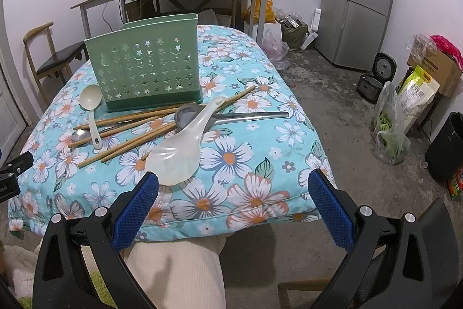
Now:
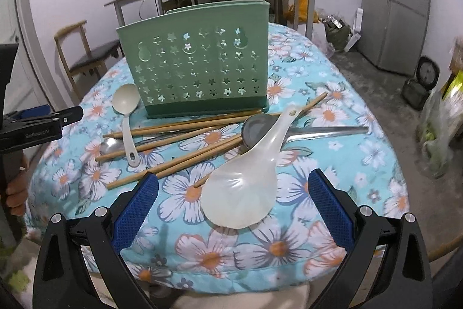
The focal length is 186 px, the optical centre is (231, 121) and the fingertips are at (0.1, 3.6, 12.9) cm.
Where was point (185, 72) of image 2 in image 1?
[136, 74]
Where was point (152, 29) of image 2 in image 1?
[110, 41]
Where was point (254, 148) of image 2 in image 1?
[184, 129]
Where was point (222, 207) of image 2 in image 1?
[160, 172]
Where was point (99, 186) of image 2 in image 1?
[72, 166]
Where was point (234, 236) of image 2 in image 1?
[170, 194]
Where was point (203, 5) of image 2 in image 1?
[149, 21]
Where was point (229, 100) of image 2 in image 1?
[169, 95]
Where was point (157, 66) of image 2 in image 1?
[114, 70]
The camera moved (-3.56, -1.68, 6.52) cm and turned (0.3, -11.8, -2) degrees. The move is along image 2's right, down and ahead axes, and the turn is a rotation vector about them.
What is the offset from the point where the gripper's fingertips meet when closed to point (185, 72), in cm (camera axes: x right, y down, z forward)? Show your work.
Match in image 1: (136, 74)
Lens distortion: too large to triangulate
Depth by eye: about 22.2 cm
Right of the camera: about -5.8 cm
Down from the camera: about -6.2 cm
Offset = (right, down, depth) - fingertips = (-5.8, -6.2, 22.2) - (0.1, 3.6, 12.9) = (-5.9, -9.8, 9.3) cm
Is that point where the fingertips would close? no
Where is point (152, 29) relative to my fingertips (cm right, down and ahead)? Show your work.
Match in image 1: (110, 41)
Lens distortion: too large to triangulate
Depth by eye: about 18.2 cm
Right of the camera: about -9.2 cm
Down from the camera: about -10.6 cm
Offset = (right, down, depth) - fingertips = (-9.2, -10.6, 18.2) - (0.1, 3.6, 12.9) = (-9.3, -14.2, 5.3) cm
Is that point where the fingertips would close? no
